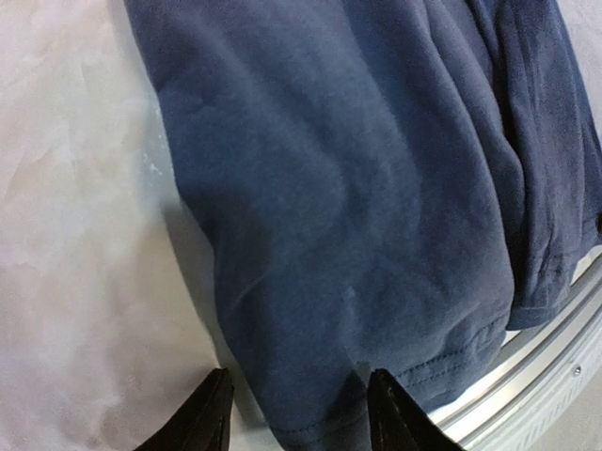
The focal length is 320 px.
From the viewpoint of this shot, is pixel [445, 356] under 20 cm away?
Yep.
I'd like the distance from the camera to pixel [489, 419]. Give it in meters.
Roughly 0.142 m.
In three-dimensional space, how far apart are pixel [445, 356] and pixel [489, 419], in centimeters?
Roughly 10.2 cm.
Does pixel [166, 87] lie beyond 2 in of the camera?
Yep.
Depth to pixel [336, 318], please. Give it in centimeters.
Roughly 9.2 cm.
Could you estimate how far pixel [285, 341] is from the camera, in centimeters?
Roughly 8.7 cm.
